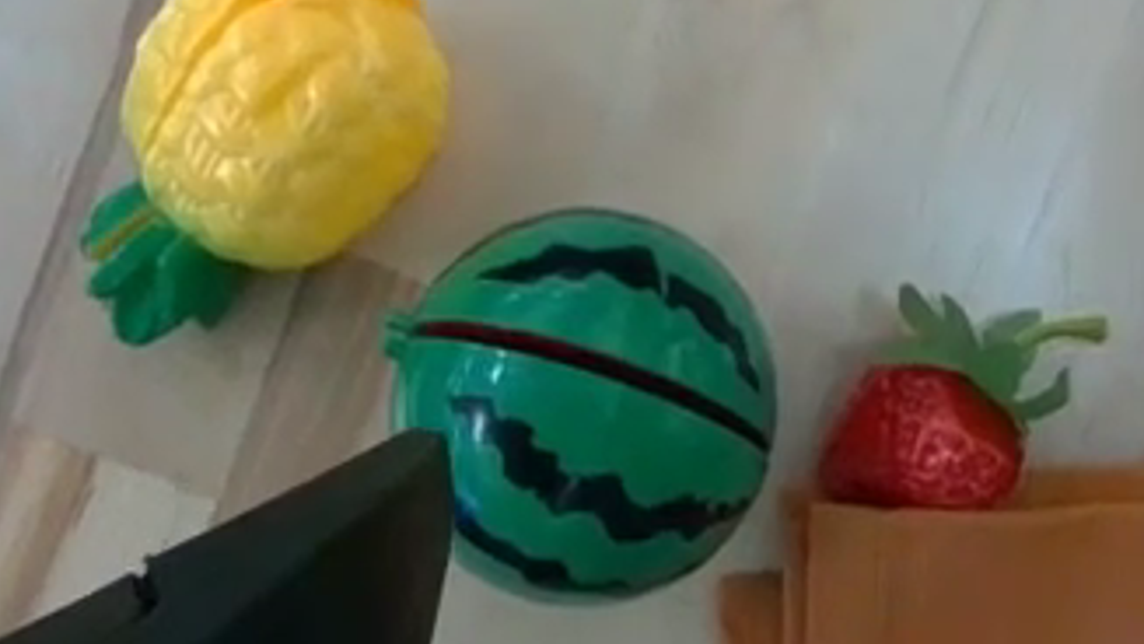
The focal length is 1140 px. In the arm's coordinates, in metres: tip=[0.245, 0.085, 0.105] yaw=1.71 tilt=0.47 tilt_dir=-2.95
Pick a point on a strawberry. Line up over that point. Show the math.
Strawberry: pixel (935, 432)
Going straight down, the gripper lands at: (788, 452)
Offset right in the picture ~ 0.024 m
Offset up in the picture ~ 0.004 m
Picture right, in the arm's axes = (cos(yaw), sin(yaw)) = (cos(1.71), sin(1.71)) = (-0.139, 0.990)
Picture up, in the arm's axes = (-sin(yaw), cos(yaw)) = (-0.990, -0.139)
Move = offset right * picture right + offset up * picture up = 0.024 * (-0.139, 0.990) + 0.004 * (-0.990, -0.139) = (-0.007, 0.023) m
New position = tip + move = (0.245, 0.085) + (-0.007, 0.023) = (0.238, 0.108) m
Length of the move = sqrt((-0.007)**2 + 0.023**2) = 0.024 m
Already lined up (within 0.02 m)? 0.024 >= 0.02, so no
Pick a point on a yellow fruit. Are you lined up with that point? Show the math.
Yellow fruit: pixel (281, 89)
Going straight down, the gripper lands at: (788, 452)
Offset right in the picture ~ -0.079 m
Offset up in the picture ~ 0.057 m
Picture right, in the arm's axes = (cos(yaw), sin(yaw)) = (cos(1.71), sin(1.71)) = (-0.139, 0.990)
Picture up, in the arm's axes = (-sin(yaw), cos(yaw)) = (-0.990, -0.139)
Move = offset right * picture right + offset up * picture up = -0.079 * (-0.139, 0.990) + 0.057 * (-0.990, -0.139) = (-0.045, -0.086) m
New position = tip + move = (0.245, 0.085) + (-0.045, -0.086) = (0.200, -0.001) m
Length of the move = sqrt((-0.045)**2 + (-0.086)**2) = 0.097 m
Lined up (within 0.02 m)? 0.097 >= 0.02, so no
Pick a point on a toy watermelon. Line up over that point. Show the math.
Toy watermelon: pixel (592, 404)
Going straight down, the gripper lands at: (788, 452)
Offset right in the picture ~ -0.029 m
Offset up in the picture ~ 0.008 m
Picture right, in the arm's axes = (cos(yaw), sin(yaw)) = (cos(1.71), sin(1.71)) = (-0.139, 0.990)
Picture up, in the arm's axes = (-sin(yaw), cos(yaw)) = (-0.990, -0.139)
Move = offset right * picture right + offset up * picture up = -0.029 * (-0.139, 0.990) + 0.008 * (-0.990, -0.139) = (-0.004, -0.030) m
New position = tip + move = (0.245, 0.085) + (-0.004, -0.030) = (0.241, 0.055) m
Length of the move = sqrt((-0.004)**2 + (-0.030)**2) = 0.030 m
Already lined up (within 0.02 m)? 0.030 >= 0.02, so no
